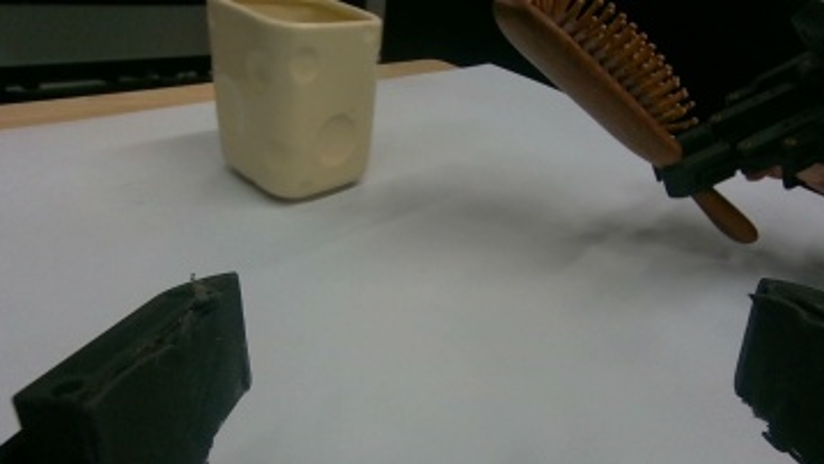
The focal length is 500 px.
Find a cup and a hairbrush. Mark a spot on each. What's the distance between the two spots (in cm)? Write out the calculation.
Cup: pixel (294, 47), depth ≈ 26.5 cm
Hairbrush: pixel (574, 37), depth ≈ 27.3 cm
Difference across the image ≈ 15.2 cm
Depth difference = 27.3 - 26.5 = 0.8 cm
Distance = sqrt(difference across the image^2 + depth difference^2) = sqrt(15.2^2 + 0.8^2) = 15.2 cm
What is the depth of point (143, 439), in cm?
6.3
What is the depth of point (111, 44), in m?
1.47
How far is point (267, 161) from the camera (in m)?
0.31
